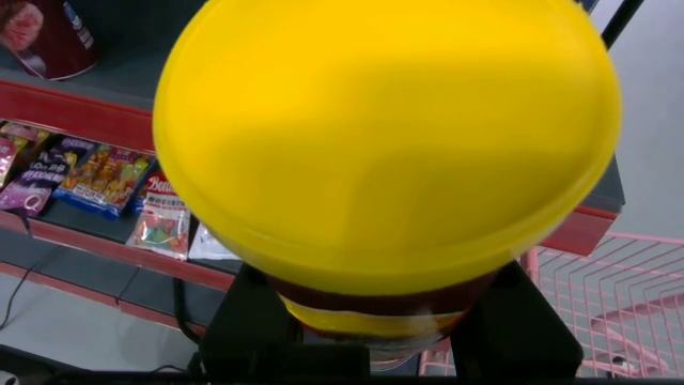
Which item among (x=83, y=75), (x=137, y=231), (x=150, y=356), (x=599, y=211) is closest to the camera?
(x=599, y=211)

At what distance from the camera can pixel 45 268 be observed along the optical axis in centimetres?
108.7

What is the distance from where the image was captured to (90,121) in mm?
304

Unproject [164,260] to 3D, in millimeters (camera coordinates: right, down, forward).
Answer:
(-336, 132, 675)

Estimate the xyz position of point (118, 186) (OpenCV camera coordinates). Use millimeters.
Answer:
(-453, -11, 720)

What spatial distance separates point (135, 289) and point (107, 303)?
97 mm

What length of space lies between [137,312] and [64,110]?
0.926 metres

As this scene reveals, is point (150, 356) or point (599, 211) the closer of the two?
point (599, 211)

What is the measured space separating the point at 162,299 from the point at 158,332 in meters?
0.096

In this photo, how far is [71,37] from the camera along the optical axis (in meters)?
0.297

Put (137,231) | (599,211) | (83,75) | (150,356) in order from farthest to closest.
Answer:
(150,356)
(137,231)
(83,75)
(599,211)

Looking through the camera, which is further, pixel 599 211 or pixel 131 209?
pixel 131 209

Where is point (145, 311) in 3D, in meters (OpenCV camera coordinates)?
(-0.564, 0.351, 1.025)

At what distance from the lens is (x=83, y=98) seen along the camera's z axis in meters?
0.297

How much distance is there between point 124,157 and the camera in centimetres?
76.2

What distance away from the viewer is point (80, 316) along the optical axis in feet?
3.469

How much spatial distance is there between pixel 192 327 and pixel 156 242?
0.442 meters

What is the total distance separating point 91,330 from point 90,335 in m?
0.012

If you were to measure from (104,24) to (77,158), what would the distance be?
55.1 cm

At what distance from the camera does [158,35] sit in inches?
13.71

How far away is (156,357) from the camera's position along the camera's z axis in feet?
3.293

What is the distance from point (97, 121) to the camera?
30.2 centimetres

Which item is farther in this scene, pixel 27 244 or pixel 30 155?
pixel 27 244
